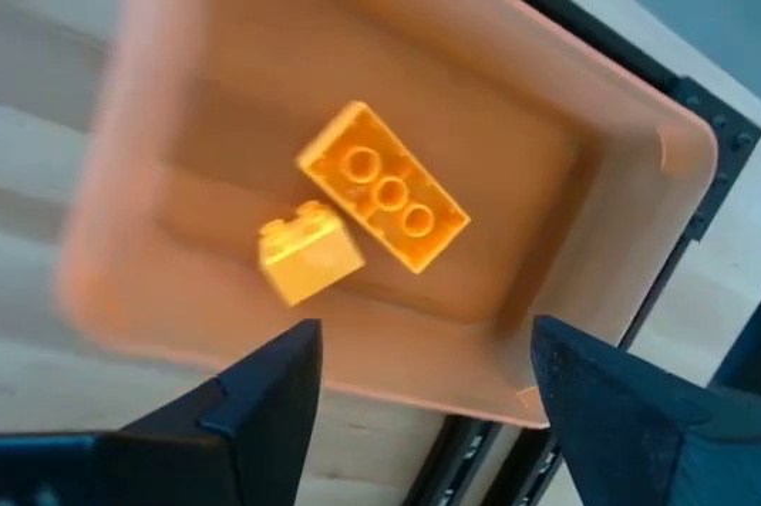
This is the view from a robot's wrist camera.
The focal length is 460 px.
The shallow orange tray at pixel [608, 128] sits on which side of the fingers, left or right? My answer: right.
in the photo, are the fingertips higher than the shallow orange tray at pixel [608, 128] No.
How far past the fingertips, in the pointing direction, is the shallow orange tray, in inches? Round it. That'd be 4 inches.
